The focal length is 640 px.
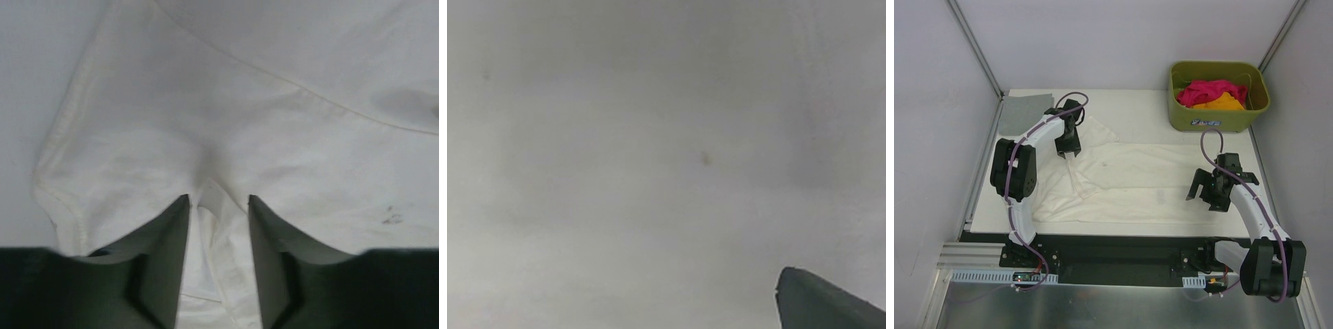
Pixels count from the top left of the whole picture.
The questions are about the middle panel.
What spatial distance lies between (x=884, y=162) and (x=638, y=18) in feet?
0.242

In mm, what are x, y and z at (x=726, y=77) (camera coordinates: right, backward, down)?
(15, -165, -22)

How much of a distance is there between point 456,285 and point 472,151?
5.8cm

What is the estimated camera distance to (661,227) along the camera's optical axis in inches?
7.54

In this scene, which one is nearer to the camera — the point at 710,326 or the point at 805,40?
the point at 805,40

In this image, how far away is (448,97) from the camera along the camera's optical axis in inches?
7.00

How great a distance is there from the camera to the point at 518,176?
18.9cm

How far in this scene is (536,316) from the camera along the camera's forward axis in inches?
8.61

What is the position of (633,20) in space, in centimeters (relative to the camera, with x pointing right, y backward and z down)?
(-0.8, -16.1, -3.6)

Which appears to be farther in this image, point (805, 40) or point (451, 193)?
point (451, 193)

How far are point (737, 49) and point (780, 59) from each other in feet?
0.035

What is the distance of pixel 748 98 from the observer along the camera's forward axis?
167 millimetres

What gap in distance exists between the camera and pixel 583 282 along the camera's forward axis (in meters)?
0.208

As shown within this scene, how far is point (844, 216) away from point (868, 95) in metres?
0.036

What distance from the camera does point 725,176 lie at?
0.180 meters

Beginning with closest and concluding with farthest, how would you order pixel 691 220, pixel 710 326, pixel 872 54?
pixel 872 54 → pixel 691 220 → pixel 710 326

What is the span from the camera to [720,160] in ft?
0.583
